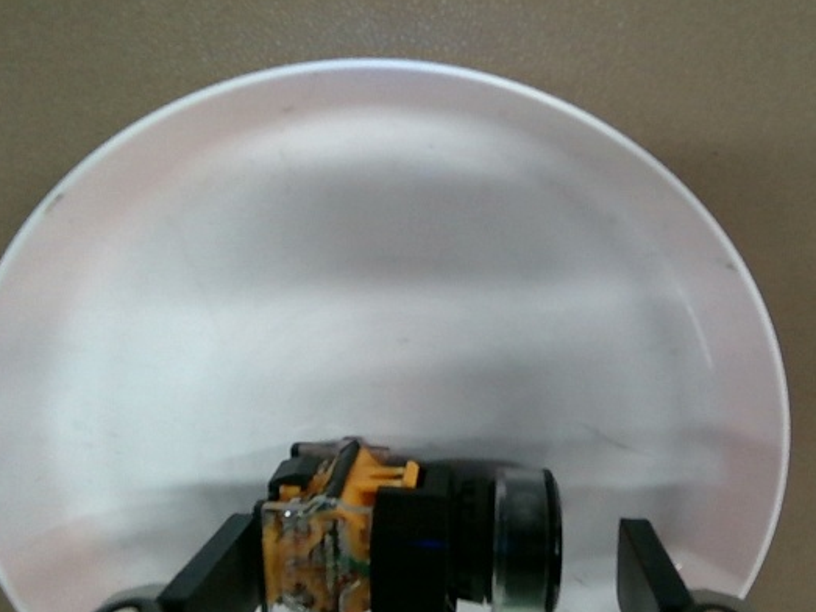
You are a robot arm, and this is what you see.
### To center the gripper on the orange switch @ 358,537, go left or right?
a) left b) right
a

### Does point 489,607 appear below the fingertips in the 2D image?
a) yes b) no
a

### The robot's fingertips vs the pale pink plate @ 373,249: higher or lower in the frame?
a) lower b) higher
a

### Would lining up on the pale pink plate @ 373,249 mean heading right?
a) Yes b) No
b

